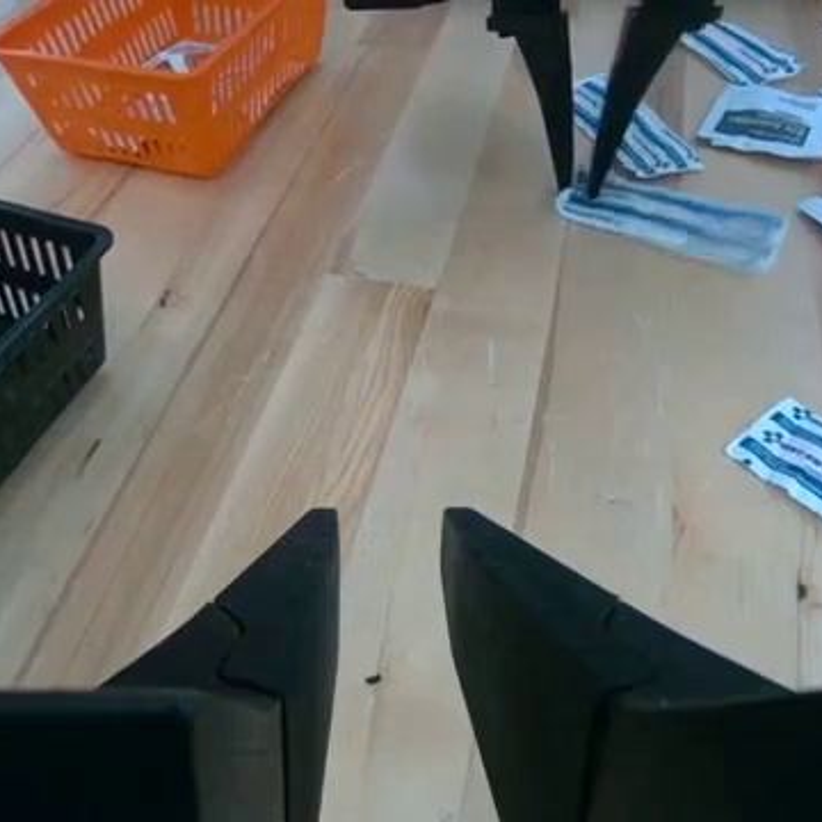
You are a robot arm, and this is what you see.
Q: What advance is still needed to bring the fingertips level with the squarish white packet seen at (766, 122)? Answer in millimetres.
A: About 273 mm
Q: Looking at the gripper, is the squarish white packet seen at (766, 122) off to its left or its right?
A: Right
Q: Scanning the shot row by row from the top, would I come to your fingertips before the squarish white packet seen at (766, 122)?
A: No
